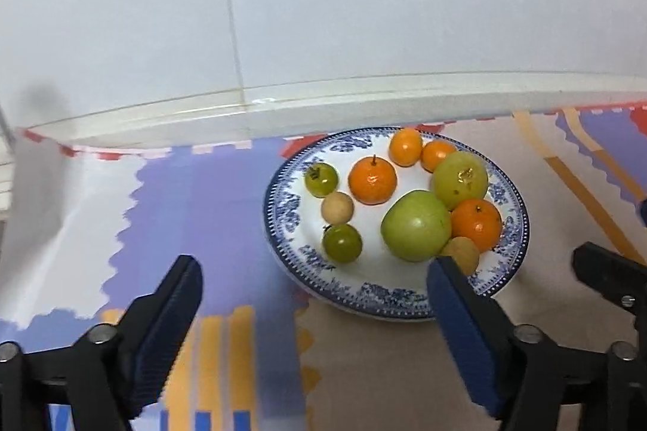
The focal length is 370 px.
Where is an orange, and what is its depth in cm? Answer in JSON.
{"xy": [372, 179], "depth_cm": 29.4}
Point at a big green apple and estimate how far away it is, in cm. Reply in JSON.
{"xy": [414, 226], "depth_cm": 23.6}
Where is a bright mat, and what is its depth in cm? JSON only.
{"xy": [211, 212], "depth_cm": 31.1}
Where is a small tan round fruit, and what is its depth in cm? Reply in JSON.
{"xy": [338, 208], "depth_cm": 27.8}
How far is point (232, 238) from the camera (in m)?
0.287
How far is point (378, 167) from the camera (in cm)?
29.6
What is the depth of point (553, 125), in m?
0.394
